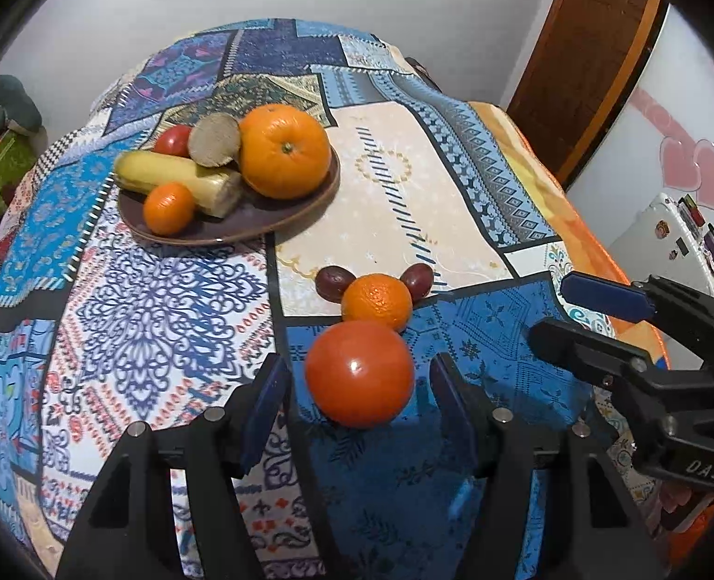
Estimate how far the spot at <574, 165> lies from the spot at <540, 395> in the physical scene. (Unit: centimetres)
Looks like 129.1 cm.
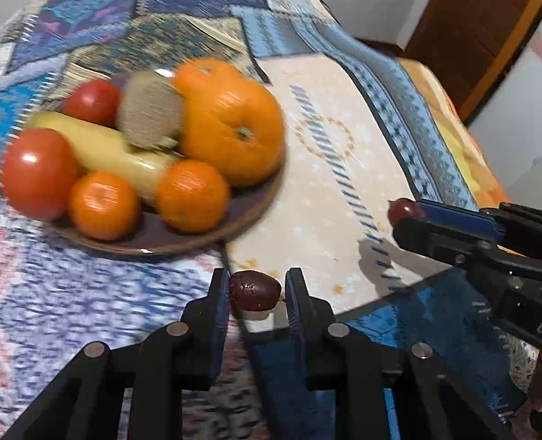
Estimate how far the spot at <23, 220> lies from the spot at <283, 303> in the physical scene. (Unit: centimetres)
Looks like 17.9 cm.
